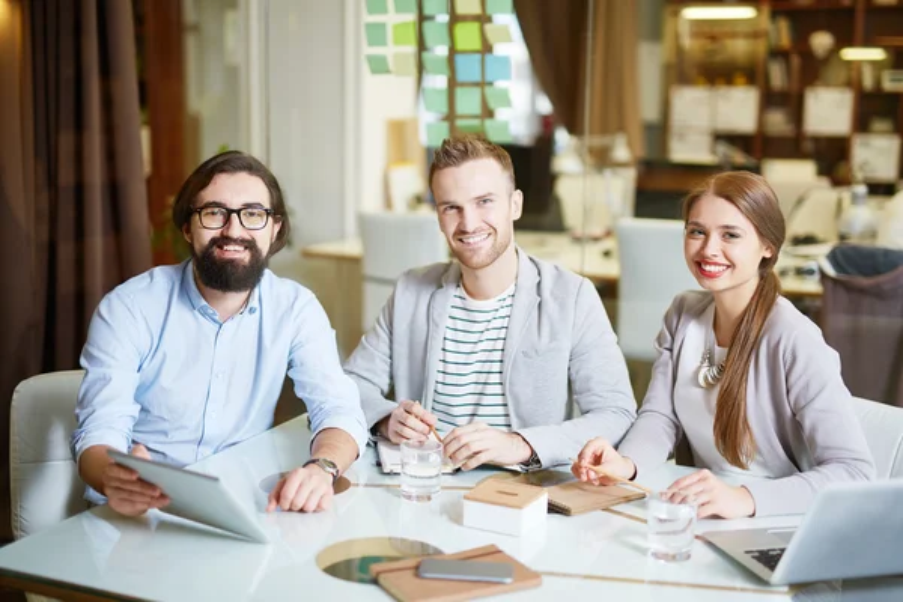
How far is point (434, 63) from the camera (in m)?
4.168
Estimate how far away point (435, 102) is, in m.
4.230
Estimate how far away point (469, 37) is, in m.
4.070
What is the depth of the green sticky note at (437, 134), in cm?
432.4
